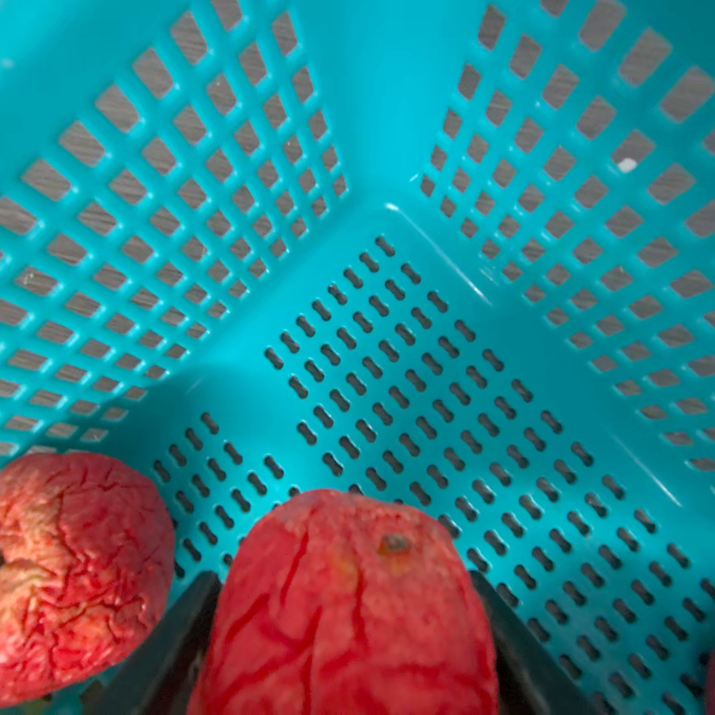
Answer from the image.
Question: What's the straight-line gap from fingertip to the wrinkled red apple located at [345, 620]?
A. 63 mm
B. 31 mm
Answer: B

